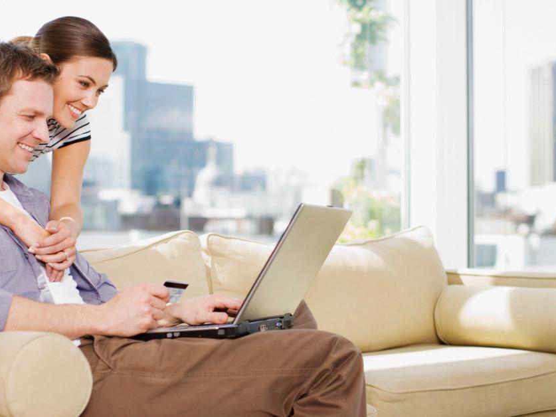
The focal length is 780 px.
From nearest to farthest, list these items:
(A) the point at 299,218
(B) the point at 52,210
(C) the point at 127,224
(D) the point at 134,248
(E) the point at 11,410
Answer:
1. (E) the point at 11,410
2. (A) the point at 299,218
3. (B) the point at 52,210
4. (D) the point at 134,248
5. (C) the point at 127,224

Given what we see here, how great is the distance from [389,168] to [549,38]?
108 cm

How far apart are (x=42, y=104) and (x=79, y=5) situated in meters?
1.68

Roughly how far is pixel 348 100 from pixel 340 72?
0.15 m

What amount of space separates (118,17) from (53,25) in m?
1.53

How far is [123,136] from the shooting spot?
11.6 feet

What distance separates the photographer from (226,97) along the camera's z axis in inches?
150

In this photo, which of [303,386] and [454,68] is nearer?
[303,386]

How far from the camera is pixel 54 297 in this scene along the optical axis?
1.73 meters

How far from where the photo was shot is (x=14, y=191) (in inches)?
74.8

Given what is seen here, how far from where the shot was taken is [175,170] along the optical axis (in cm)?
370

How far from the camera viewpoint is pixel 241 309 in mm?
1605

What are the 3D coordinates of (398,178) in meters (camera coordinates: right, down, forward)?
(0.63, -0.16, 4.09)

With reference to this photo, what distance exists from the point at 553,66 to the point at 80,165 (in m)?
2.83

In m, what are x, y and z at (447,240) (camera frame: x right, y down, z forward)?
(0.85, 0.16, 3.90)

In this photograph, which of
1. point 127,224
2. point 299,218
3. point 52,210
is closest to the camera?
point 299,218

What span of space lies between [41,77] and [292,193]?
7.83 feet

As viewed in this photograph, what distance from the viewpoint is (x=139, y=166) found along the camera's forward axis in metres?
3.56

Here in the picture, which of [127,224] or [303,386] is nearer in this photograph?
[303,386]

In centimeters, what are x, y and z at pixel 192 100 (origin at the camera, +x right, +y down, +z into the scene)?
(-41, -52, 374)

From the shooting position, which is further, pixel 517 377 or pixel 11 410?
pixel 517 377

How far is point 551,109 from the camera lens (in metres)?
4.07

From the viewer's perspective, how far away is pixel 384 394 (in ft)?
6.83
